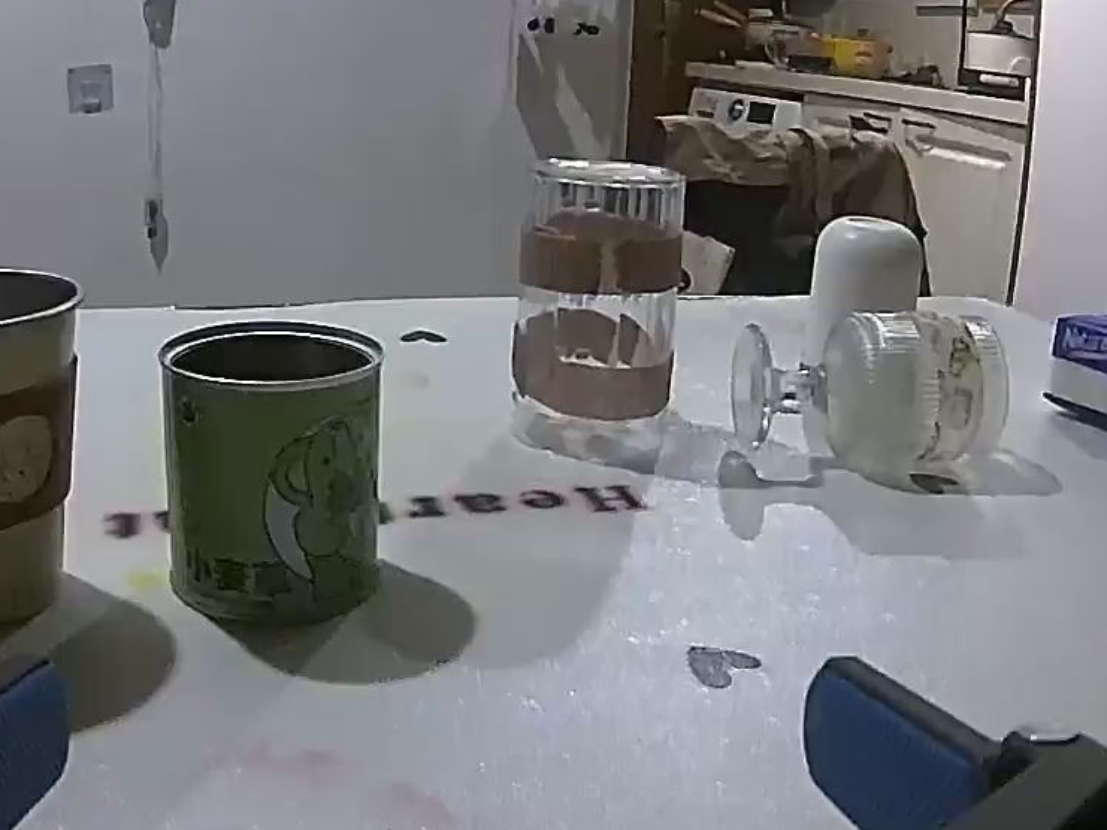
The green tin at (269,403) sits 33.2cm from the camera.
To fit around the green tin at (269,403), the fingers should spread 6.7cm.
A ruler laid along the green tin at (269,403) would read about 10.4cm.
